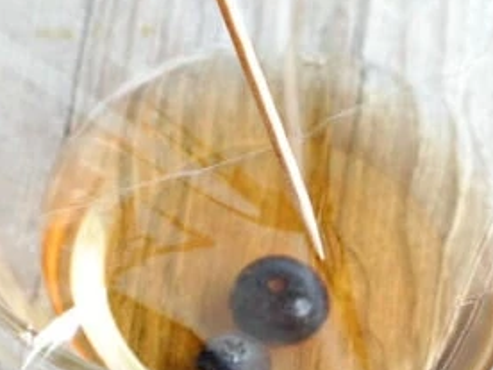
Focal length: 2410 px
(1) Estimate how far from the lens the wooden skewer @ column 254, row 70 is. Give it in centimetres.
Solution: It's 35.9 cm away.
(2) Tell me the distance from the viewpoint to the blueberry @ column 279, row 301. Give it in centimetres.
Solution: Roughly 37.8 cm.
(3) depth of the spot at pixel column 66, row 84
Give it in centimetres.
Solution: Its depth is about 39.6 cm.
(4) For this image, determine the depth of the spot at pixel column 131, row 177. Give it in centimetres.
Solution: 39.1 cm.
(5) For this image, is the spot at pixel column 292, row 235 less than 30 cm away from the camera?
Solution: nope
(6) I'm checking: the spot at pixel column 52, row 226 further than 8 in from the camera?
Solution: yep
